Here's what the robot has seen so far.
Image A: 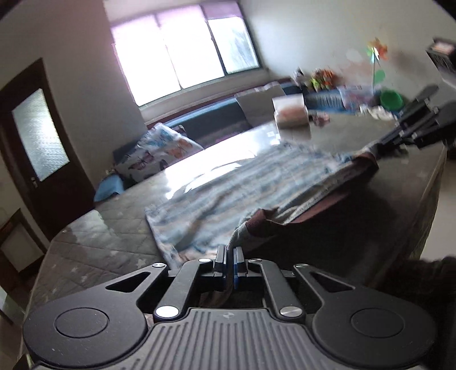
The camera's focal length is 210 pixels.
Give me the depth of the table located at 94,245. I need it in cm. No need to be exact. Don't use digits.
forty-three centimetres
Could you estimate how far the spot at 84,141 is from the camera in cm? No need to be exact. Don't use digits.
one hundred sixty-seven centimetres
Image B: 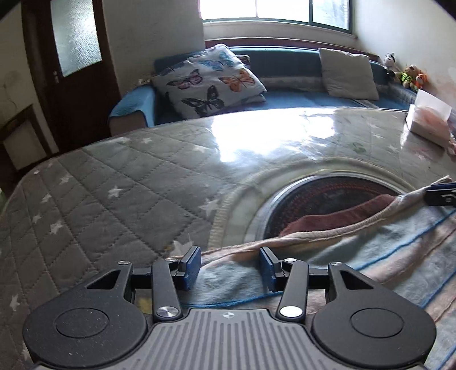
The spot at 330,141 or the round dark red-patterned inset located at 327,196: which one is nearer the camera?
the round dark red-patterned inset located at 327,196
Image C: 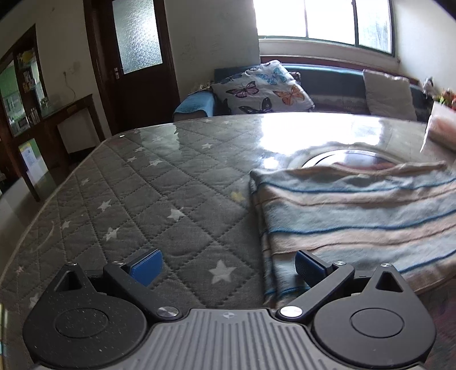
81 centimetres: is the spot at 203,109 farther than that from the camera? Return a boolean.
true
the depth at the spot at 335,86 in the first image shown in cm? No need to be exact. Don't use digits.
two hundred two centimetres
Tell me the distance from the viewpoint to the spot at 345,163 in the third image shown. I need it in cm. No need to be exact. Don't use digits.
thirty centimetres
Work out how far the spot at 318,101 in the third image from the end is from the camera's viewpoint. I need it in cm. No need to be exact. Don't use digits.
two hundred fifteen centimetres
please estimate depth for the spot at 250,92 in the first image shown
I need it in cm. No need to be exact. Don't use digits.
two hundred five centimetres
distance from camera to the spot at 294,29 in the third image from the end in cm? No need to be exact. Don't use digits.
one hundred ninety-six centimetres
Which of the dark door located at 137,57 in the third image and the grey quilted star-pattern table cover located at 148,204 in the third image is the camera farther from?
the dark door
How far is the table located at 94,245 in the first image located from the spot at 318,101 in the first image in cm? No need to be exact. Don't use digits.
two hundred fifty-five centimetres
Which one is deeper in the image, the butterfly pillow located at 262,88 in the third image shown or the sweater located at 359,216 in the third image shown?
the butterfly pillow
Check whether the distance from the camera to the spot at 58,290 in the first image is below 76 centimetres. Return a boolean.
true
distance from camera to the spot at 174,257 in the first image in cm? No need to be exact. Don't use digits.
thirty-one centimetres
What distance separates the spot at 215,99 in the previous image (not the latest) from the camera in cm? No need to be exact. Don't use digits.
one hundred eighteen centimetres
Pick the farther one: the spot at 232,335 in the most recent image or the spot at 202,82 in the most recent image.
the spot at 202,82 in the most recent image
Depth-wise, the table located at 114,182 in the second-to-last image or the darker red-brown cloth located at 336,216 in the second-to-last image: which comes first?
the darker red-brown cloth
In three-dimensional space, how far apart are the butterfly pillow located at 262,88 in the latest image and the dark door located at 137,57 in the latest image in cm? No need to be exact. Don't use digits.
one hundred fifty-two centimetres
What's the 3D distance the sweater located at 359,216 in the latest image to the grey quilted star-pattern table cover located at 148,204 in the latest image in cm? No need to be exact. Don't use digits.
twenty-six centimetres
